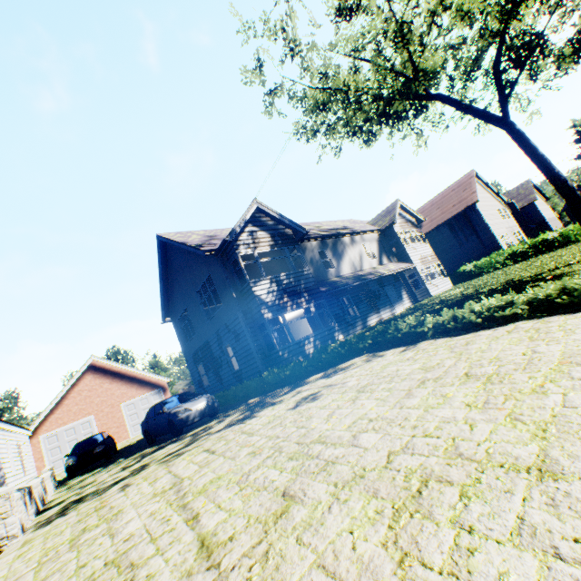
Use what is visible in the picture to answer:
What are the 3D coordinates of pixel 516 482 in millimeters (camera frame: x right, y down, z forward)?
(1808, 1539, 2328)

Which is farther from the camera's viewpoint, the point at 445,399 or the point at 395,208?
the point at 395,208

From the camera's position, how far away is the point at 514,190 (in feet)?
174

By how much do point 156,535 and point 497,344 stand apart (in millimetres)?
6616

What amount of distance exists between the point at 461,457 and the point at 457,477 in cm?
30

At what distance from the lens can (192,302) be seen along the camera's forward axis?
733 inches

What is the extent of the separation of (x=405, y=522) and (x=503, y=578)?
762mm

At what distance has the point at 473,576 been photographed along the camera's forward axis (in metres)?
1.75

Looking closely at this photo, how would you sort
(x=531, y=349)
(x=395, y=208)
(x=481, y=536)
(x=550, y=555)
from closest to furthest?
(x=550, y=555)
(x=481, y=536)
(x=531, y=349)
(x=395, y=208)

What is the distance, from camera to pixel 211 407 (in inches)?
474

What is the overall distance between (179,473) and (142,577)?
107 inches

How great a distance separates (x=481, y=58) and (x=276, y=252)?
1893 cm

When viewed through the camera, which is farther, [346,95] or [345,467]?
[346,95]

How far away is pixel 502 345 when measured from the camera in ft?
18.9

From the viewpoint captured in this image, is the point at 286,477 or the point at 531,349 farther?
the point at 531,349

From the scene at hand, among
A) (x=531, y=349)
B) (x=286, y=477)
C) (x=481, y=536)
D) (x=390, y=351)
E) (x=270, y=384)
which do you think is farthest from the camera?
(x=270, y=384)

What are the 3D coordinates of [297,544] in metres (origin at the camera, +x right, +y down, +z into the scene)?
(0.06, 2.24, 2.56)

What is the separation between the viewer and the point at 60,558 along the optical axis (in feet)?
12.9

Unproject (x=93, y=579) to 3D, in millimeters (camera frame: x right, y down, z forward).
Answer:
(-2151, 3165, 3180)

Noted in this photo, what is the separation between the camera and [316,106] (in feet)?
59.7

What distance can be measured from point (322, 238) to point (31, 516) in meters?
17.7

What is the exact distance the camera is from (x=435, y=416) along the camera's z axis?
12.9 ft

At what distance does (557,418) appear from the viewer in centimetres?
292
